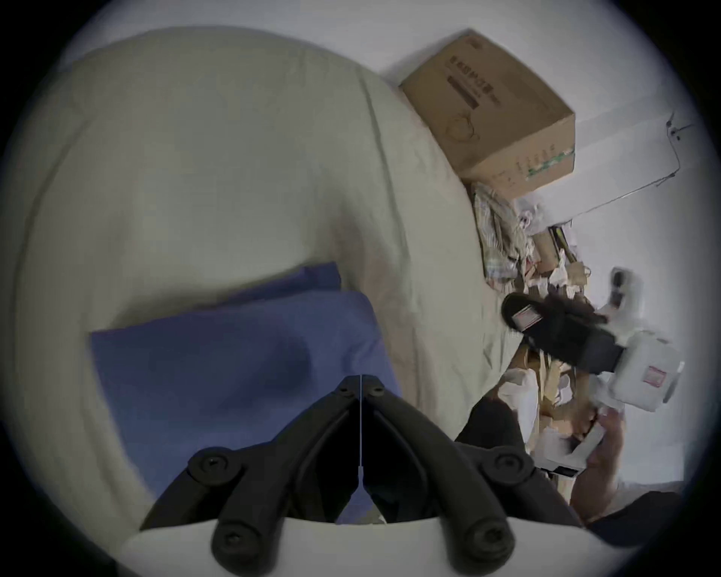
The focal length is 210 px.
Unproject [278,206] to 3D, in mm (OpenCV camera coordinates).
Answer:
(-80, -81, 188)

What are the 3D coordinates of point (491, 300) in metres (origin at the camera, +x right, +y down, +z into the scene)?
(0.319, 0.027, 0.459)

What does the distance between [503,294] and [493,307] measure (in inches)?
3.03

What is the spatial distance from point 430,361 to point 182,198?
1.061 feet

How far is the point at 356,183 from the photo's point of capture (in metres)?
0.267

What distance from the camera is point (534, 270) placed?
1.030 metres

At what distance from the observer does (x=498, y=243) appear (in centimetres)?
54.8

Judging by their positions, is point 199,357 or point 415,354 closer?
point 199,357

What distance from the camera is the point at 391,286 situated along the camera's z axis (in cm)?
24.8

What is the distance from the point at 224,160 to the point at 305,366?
0.213 meters

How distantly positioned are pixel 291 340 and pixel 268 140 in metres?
0.229

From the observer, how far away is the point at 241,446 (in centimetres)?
11.1

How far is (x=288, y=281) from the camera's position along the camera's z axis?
0.172 metres

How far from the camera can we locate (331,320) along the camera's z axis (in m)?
0.181

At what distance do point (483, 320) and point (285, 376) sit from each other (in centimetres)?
40.0

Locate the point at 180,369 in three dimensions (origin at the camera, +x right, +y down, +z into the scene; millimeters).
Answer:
(-119, 53, 102)

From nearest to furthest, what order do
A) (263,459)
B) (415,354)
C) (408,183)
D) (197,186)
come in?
(263,459)
(197,186)
(415,354)
(408,183)

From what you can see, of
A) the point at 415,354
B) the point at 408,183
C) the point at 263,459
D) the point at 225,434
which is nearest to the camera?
the point at 263,459

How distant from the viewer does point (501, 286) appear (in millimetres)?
491

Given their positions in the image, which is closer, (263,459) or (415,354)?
(263,459)

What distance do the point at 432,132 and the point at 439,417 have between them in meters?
0.869

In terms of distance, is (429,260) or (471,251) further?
(471,251)

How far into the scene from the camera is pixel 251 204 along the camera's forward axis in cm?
17.1
